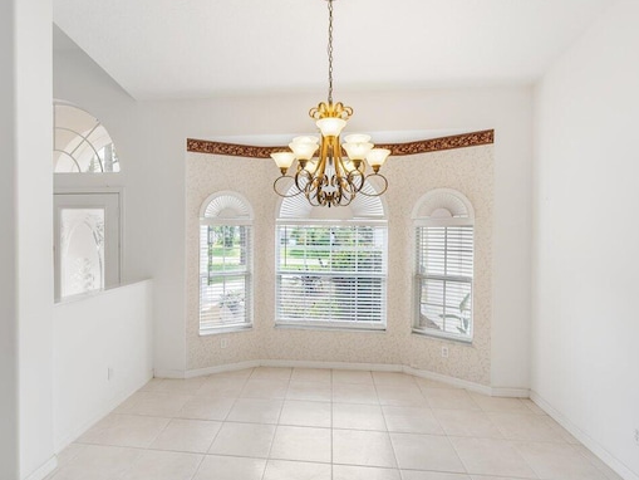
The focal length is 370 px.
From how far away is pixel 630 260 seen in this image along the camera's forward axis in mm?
2536

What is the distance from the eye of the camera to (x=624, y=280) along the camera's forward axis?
8.51ft

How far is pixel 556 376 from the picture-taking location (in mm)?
3409

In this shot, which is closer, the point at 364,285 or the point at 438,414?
the point at 438,414

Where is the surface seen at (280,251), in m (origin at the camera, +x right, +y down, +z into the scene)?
(-0.49, 0.14, 4.55)

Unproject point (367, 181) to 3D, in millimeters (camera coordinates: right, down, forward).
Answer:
(555, -702, 4504)

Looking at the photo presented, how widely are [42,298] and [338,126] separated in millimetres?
2176

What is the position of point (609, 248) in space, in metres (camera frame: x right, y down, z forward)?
(1.98, 0.05, 2.73)

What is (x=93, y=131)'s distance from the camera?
160 inches

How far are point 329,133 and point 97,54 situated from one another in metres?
2.51

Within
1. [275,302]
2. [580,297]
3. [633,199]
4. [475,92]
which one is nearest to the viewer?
[633,199]

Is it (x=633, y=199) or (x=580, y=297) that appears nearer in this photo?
(x=633, y=199)

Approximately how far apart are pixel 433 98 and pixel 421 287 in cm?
205

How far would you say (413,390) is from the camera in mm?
3939

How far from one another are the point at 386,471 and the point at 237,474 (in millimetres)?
984

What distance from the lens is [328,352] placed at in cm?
450

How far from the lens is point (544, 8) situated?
2.85 metres

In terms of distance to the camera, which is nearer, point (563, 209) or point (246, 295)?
point (563, 209)

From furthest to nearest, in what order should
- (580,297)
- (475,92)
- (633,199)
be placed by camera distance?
(475,92), (580,297), (633,199)

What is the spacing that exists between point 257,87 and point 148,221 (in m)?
1.86

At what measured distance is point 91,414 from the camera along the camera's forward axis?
9.63ft

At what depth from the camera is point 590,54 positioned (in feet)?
9.64

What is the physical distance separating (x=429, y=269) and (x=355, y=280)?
2.79ft
